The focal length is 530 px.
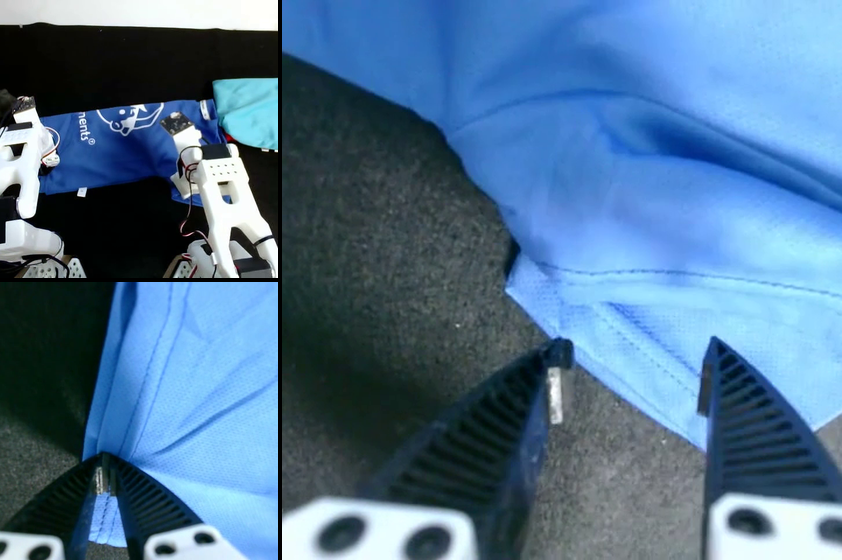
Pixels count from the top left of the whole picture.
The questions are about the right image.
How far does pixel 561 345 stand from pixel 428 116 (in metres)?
0.074

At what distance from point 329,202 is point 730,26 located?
0.122m

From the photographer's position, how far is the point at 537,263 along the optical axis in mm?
152

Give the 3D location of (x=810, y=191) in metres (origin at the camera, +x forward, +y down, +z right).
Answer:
(0.147, -0.025, 0.070)

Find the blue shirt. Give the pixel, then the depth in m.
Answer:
(711, 140), 0.144 m

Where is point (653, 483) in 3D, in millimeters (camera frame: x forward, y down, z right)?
(191, 73, 33)

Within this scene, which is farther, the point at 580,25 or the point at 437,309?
the point at 437,309

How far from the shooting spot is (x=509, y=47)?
13.6 cm

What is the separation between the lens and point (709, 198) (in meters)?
0.136

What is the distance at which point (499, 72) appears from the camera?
0.139 metres

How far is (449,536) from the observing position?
0.074 meters

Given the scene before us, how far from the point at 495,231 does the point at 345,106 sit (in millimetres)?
53

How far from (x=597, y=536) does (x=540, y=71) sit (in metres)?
0.164

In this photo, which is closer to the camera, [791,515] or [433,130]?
[791,515]

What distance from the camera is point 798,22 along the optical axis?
132 mm

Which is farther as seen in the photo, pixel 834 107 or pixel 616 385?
pixel 616 385

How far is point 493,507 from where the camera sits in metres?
0.083

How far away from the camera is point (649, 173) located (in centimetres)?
13.7
